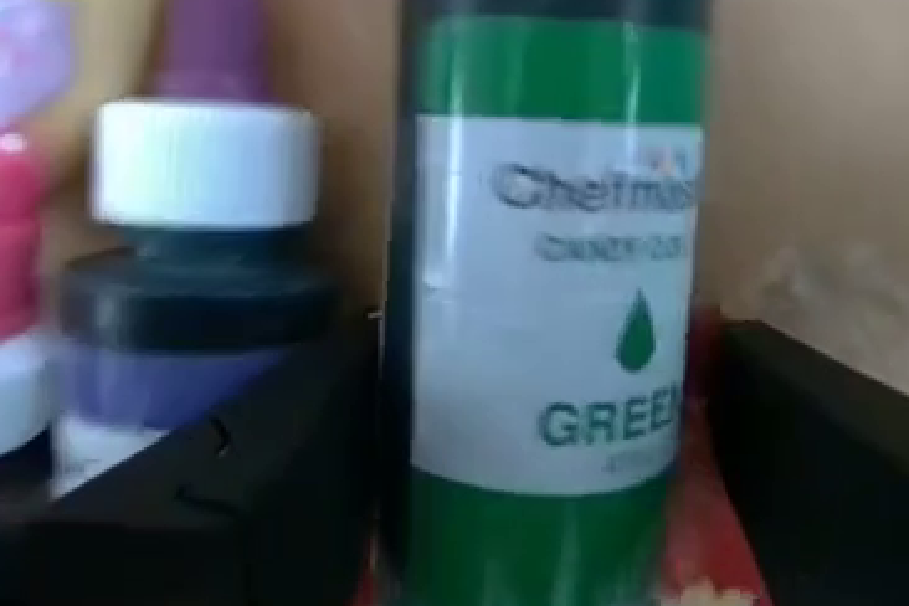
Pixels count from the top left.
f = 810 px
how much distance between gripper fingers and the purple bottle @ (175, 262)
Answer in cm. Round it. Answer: 5
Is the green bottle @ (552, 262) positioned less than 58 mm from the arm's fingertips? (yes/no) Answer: yes
